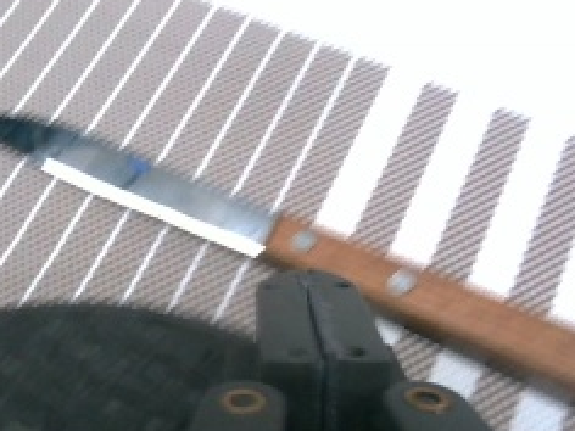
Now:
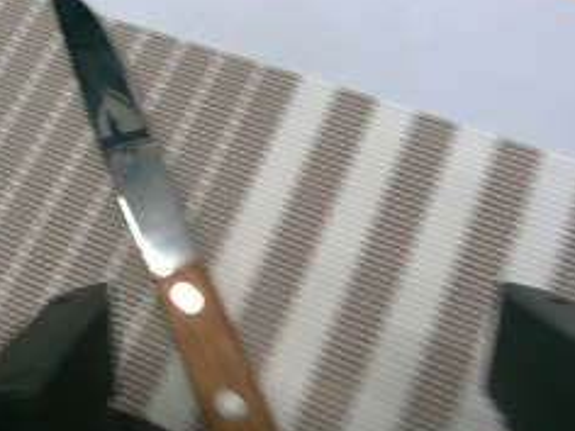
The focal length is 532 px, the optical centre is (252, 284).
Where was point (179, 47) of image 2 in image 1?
[280, 33]
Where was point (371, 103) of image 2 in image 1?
[454, 95]
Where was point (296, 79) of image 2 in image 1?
[387, 69]
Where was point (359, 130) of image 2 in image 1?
[444, 117]
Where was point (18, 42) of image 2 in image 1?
[130, 17]
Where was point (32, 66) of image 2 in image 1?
[143, 40]
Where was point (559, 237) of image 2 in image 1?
out of view
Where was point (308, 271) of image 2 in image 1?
[398, 236]
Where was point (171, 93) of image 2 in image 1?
[273, 73]
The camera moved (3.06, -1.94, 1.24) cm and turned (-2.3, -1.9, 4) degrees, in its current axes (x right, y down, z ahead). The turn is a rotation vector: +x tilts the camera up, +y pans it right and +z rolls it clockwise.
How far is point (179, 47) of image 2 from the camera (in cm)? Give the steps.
Same point in image 1: (280, 33)
Lens distortion: small
Corrected for the turn = (280, 33) rotated by (2.3, 1.9, -4) degrees = (280, 4)
Parallax in x = 280 - 179 = 101 px
Pixels from centre = 280 - 252 = 28 px
Depth = (focal length × move right - pixels from centre × move ahead) / parallax = (532 × 3.06 - 28 × 1.24) / 101 = (1627.92 - 34.72) / 101 = 1593.2 / 101 = 15.8 cm
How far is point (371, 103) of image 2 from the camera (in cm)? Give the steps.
Same point in image 1: (454, 95)
Lens distortion: small
Corrected for the turn = (454, 95) rotated by (2.3, 1.9, -4) degrees = (463, 53)
Parallax in x = 463 - 371 = 92 px
Pixels from centre = 463 - 252 = 211 px
Depth = (focal length × move right - pixels from centre × move ahead) / parallax = (532 × 3.06 - 211 × 1.24) / 92 = (1627.92 - 261.64) / 92 = 1366.28 / 92 = 14.9 cm
